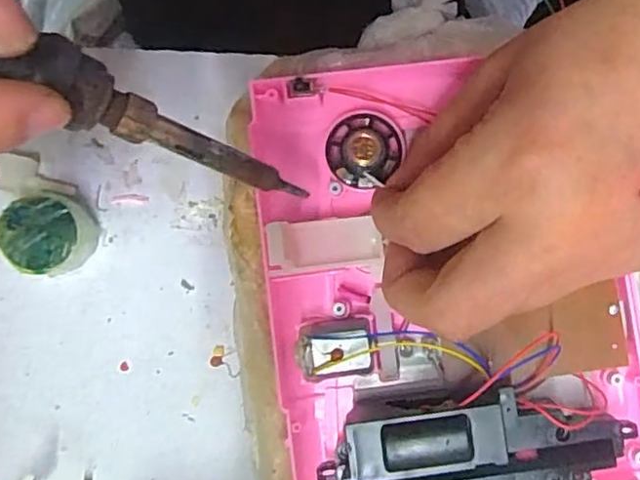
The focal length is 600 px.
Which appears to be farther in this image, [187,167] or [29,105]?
[187,167]

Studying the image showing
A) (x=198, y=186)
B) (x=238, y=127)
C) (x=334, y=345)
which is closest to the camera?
(x=334, y=345)

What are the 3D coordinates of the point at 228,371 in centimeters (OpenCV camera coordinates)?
(-3.7, 5.6, 26.5)

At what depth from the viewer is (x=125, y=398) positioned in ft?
0.888

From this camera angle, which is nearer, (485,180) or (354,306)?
(485,180)

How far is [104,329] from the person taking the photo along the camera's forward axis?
275 mm

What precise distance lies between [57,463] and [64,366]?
1.57 inches

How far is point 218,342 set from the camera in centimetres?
26.7

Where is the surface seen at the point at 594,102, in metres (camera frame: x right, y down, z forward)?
(0.072, -0.036, 0.146)

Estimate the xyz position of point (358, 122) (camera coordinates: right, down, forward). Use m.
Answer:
(0.016, -0.045, 0.229)

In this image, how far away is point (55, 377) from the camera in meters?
0.275

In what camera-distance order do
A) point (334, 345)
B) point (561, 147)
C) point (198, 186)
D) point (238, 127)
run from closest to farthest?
1. point (561, 147)
2. point (334, 345)
3. point (238, 127)
4. point (198, 186)

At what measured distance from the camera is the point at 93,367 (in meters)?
0.273

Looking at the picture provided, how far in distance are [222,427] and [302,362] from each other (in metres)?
0.071

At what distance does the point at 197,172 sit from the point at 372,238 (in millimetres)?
96

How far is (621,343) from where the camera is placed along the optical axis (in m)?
0.205

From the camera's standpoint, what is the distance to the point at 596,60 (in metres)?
0.150

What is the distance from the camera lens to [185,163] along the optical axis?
27.8 cm

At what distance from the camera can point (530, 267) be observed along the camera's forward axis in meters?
0.158

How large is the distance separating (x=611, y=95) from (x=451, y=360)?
0.111 m

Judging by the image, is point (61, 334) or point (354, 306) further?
point (61, 334)

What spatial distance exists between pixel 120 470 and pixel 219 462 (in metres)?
0.040

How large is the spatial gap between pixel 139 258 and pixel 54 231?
33mm
